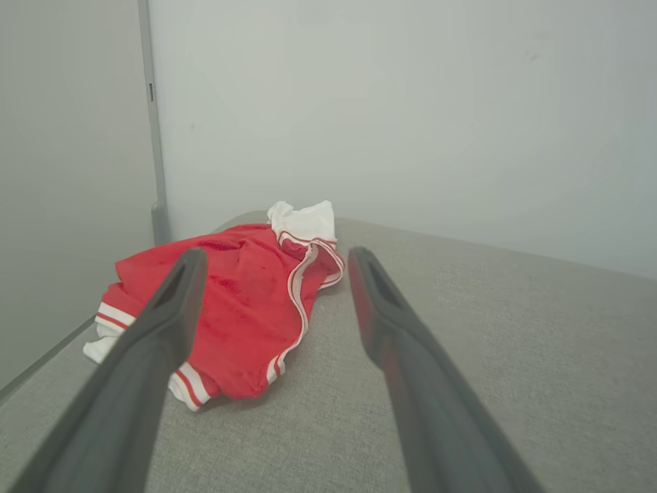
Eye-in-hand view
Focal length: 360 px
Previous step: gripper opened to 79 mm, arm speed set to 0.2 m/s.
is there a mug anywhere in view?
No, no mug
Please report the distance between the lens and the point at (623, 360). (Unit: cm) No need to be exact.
32
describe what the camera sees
A crumpled red garment with white striped trim lies on a grey surface in front of pale walls, with two dark gripper fingers in the foreground.
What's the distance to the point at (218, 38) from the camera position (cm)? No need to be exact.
67
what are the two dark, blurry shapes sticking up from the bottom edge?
Gripper fingers
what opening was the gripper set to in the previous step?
The gripper was opened to 79 mm.
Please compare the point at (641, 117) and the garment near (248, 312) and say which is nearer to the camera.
garment near (248, 312)
